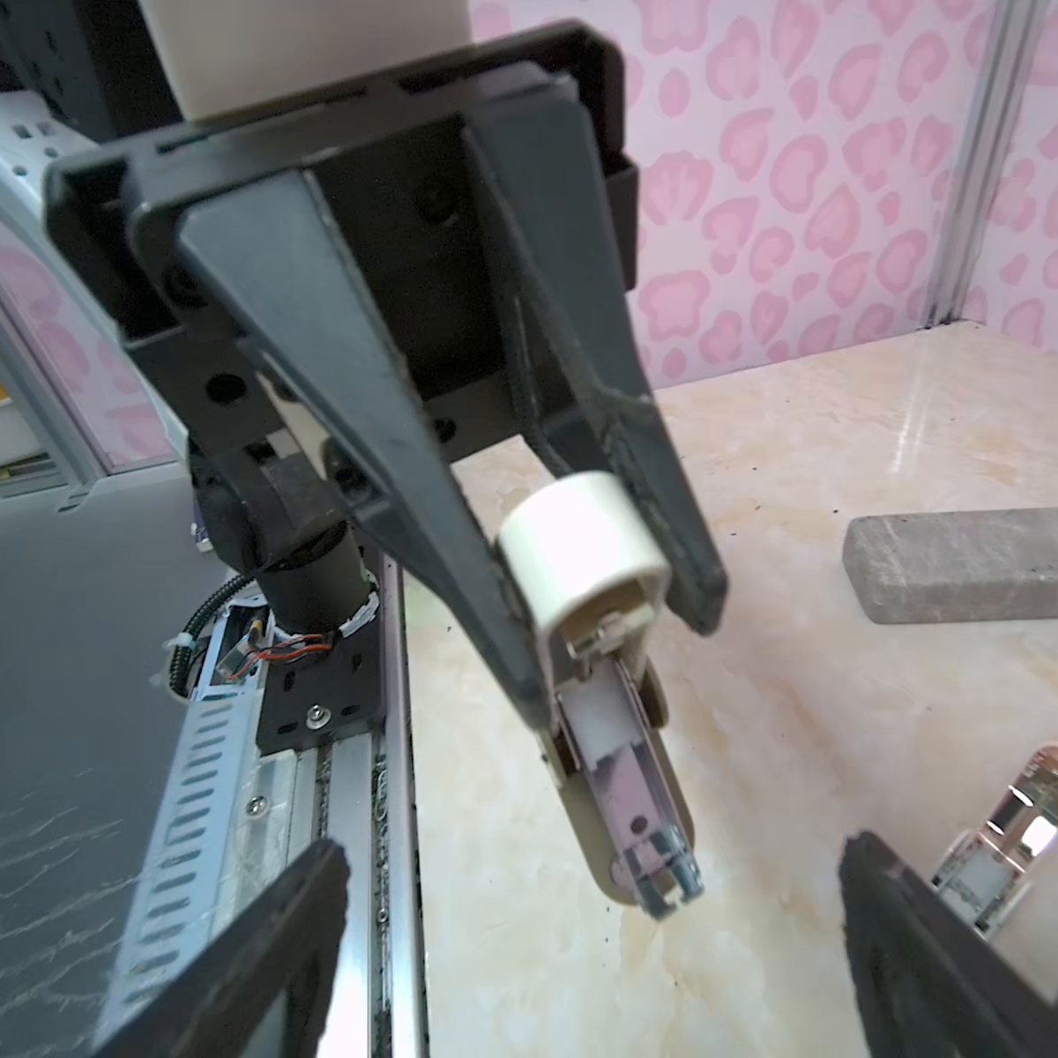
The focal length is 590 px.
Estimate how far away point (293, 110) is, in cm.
9.8
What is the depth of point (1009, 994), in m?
0.061
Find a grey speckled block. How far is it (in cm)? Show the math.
Location: (1048, 560)
Opposite edges: (997, 511), (1002, 619)
Size in the image = sqrt((1002 - 997)^2 + (619 - 511)^2) = 108 px
True size ≈ 6.8 cm
Depth = focal length * true size / size in the image = 590 * 6.8 / 108 = 37.1 cm
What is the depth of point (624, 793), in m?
0.122
